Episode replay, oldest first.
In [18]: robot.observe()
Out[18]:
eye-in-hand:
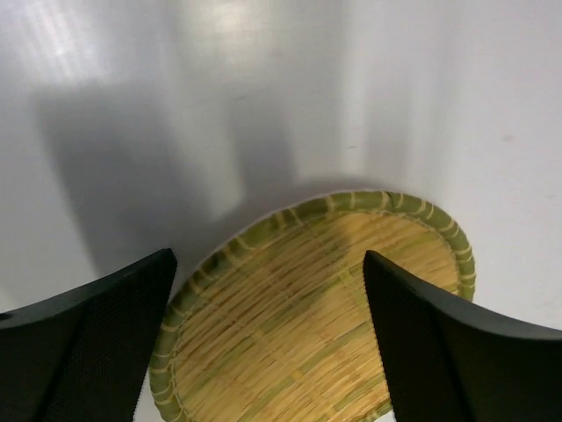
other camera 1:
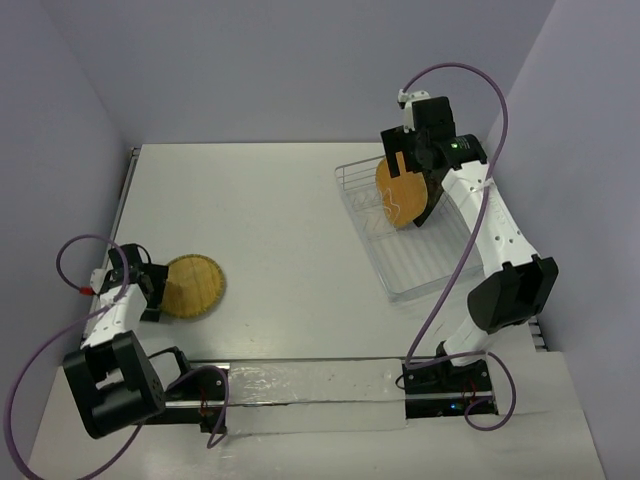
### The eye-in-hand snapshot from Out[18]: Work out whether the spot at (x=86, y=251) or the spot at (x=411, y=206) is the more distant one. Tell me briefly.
The spot at (x=411, y=206).

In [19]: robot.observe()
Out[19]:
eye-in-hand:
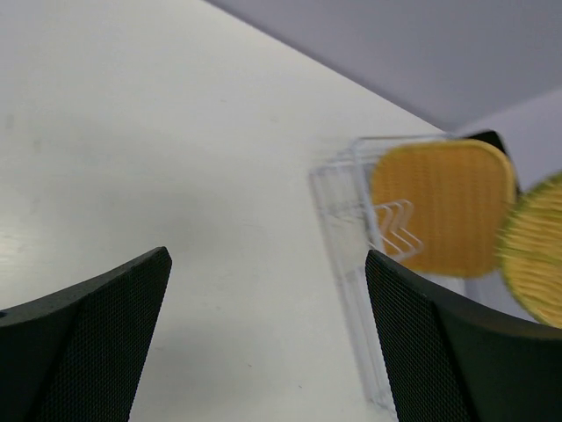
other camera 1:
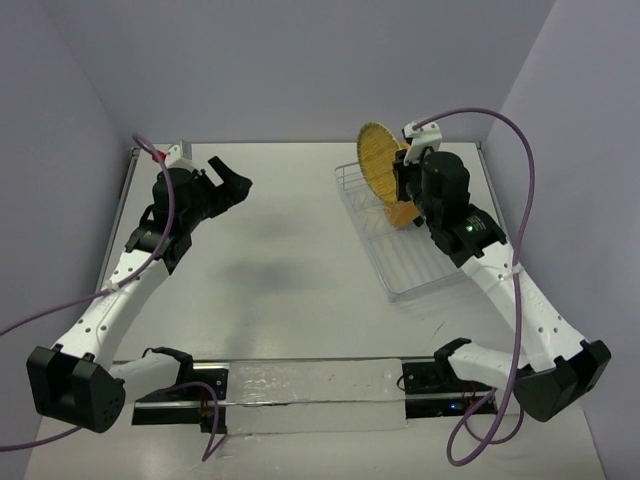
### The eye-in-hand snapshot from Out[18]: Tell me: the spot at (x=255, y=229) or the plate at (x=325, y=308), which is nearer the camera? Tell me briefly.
It's the spot at (x=255, y=229).

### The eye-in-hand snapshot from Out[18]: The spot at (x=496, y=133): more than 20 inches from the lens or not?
No

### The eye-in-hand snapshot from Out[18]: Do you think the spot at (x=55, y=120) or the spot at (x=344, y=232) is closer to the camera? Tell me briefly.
The spot at (x=55, y=120) is closer to the camera.

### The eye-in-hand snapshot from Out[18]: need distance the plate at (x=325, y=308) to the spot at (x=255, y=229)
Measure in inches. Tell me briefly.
My estimate is 2.4 inches.

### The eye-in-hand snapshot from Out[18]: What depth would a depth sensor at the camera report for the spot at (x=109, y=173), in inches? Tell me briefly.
About 4.8 inches.

